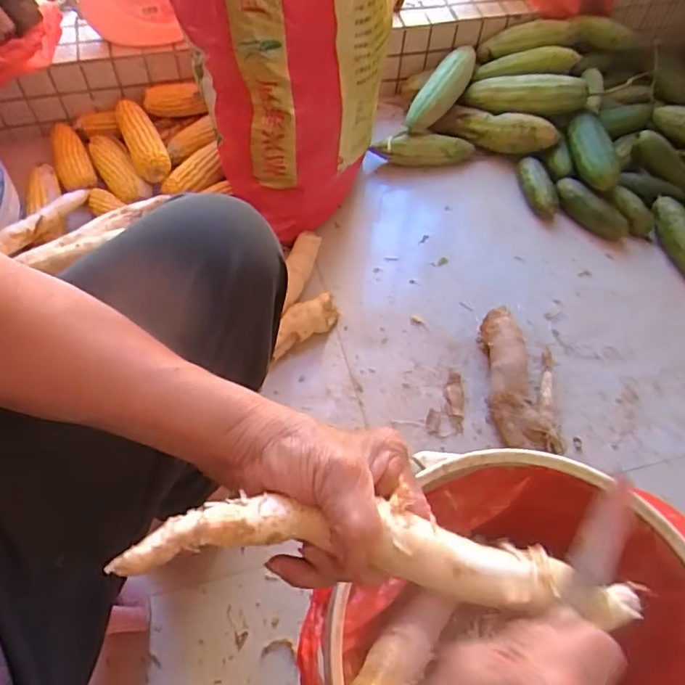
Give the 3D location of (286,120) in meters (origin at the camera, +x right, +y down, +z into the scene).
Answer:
(-0.075, -0.296, 0.759)

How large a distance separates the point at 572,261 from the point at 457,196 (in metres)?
0.227

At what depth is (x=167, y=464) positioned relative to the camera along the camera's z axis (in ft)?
1.218

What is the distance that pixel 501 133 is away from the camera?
1041 mm

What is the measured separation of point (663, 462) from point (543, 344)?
225 millimetres

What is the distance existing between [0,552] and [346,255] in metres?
0.676

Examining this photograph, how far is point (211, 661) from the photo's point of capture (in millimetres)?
605

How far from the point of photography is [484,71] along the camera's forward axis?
1.105 metres

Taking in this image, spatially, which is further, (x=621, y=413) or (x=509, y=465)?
(x=621, y=413)

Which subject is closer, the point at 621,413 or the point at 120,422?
the point at 120,422

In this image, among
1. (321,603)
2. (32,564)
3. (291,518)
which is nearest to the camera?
(291,518)

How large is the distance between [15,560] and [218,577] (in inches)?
13.84

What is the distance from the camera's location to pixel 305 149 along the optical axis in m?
0.795

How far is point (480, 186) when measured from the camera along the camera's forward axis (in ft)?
3.350

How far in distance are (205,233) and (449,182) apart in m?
0.753

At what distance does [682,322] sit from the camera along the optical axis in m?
0.905

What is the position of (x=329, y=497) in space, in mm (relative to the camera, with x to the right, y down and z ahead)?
(-6, 75, 274)

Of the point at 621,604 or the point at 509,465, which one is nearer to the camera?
the point at 621,604

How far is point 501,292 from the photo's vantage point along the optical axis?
0.904 metres

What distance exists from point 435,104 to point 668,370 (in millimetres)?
601

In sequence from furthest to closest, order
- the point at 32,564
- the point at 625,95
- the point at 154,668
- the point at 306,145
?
1. the point at 625,95
2. the point at 306,145
3. the point at 154,668
4. the point at 32,564

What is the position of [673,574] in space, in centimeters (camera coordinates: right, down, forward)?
(24.2, 16.9, 41.6)

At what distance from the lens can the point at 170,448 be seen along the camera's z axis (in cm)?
31.7
